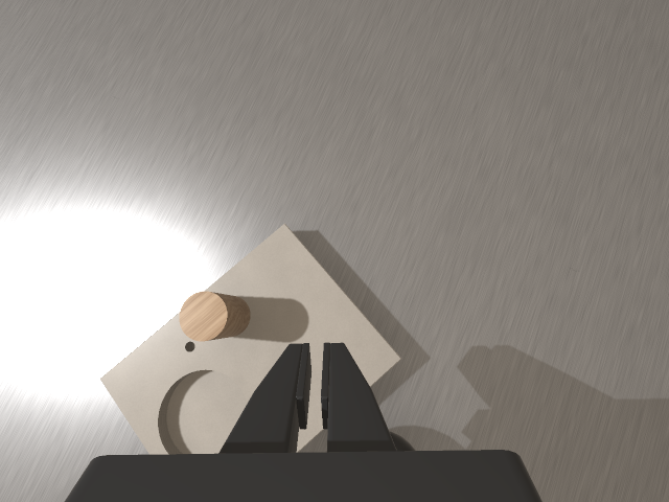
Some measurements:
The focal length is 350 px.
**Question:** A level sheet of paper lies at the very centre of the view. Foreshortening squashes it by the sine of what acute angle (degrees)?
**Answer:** 79°.

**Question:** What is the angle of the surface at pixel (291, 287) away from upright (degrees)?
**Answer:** 90°.

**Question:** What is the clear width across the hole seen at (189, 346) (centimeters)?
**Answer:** 0.6 cm.

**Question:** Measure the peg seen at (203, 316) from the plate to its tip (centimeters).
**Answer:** 3.5 cm.

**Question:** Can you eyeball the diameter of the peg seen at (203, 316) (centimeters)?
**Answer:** 2.3 cm.

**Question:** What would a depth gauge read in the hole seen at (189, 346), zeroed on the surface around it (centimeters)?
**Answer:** 0.9 cm.

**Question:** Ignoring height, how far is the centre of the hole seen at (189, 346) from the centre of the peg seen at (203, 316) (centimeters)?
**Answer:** 2.8 cm.

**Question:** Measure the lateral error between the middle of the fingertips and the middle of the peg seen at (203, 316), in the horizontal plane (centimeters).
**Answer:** 5.8 cm.

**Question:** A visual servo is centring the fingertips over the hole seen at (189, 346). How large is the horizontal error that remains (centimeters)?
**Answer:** 7.8 cm.

